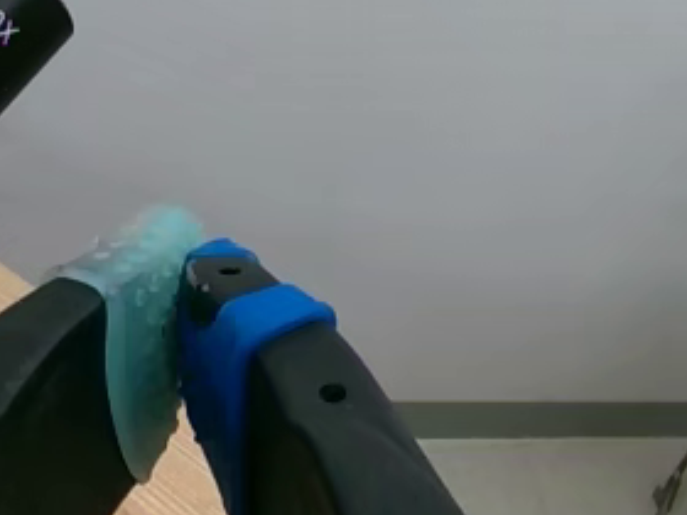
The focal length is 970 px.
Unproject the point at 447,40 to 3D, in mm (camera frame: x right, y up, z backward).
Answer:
(117, 247, -1105)

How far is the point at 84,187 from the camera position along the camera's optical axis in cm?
114.8

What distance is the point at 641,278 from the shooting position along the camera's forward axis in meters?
1.42

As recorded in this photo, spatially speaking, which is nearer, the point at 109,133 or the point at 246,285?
the point at 246,285

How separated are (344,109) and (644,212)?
46.3 centimetres

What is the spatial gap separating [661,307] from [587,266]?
16.7 centimetres

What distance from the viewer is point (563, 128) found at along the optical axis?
47.89 inches

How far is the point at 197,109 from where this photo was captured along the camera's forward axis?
1.10 metres

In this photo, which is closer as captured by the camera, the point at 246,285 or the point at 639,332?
the point at 246,285

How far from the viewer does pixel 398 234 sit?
1289mm

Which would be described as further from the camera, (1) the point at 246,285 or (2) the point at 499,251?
(2) the point at 499,251

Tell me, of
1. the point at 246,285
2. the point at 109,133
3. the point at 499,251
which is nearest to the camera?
the point at 246,285

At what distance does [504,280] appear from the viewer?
138.0 centimetres

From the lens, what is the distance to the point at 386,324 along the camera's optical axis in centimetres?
140.0

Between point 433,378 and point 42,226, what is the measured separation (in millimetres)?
642

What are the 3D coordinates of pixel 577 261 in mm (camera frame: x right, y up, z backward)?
(326, -5, -1376)

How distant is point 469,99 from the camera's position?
1.16m

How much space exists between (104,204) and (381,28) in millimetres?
398

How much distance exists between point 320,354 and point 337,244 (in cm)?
118.5

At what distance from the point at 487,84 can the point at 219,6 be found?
335 mm

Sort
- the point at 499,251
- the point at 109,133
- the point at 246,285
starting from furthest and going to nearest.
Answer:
the point at 499,251 > the point at 109,133 > the point at 246,285

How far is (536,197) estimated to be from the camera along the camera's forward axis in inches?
50.59

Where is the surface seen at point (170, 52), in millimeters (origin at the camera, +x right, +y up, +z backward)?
(-192, 227, -1052)
